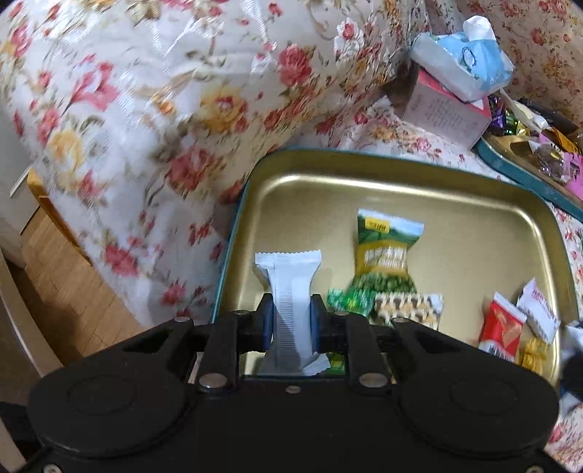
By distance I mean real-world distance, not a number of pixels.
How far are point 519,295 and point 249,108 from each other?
10.37 inches

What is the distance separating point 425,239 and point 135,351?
0.708ft

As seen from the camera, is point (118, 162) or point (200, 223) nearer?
point (118, 162)

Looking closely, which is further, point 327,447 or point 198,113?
point 198,113

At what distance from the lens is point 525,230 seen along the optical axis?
0.213m

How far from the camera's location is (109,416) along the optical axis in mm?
39

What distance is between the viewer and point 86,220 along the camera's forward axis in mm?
105

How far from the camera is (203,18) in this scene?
92 mm

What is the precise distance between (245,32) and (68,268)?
1174 mm

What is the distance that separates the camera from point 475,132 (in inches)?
9.77

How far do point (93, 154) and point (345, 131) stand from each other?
9.90 inches

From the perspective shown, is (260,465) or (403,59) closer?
(260,465)

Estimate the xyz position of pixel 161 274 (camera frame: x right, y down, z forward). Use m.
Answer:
(-0.071, 0.020, 0.132)

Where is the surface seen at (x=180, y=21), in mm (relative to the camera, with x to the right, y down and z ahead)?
(-53, -100, 88)

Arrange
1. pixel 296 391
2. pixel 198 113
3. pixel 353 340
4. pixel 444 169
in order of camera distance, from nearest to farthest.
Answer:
pixel 296 391 → pixel 353 340 → pixel 198 113 → pixel 444 169

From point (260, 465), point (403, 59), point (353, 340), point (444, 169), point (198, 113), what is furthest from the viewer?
point (403, 59)

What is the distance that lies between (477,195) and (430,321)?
15.0cm

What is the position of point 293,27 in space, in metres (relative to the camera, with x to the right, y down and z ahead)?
(-0.001, -0.117, 0.119)

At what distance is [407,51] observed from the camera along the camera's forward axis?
0.251 meters

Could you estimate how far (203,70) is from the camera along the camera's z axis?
100 millimetres

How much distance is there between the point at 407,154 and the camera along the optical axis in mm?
263

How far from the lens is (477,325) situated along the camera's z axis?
17.3 cm

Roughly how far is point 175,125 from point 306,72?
85mm
